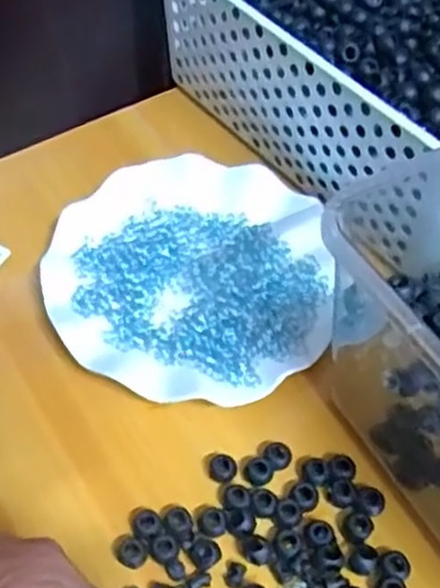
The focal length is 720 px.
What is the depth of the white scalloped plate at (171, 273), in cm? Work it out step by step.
Edges: (38, 280), (333, 280)
True size ≈ 18.7 cm
Apparent size = 333 - 38 = 295 px
Depth = focal length * true size / apparent size = 720 * 18.7 / 295 = 45.6 cm
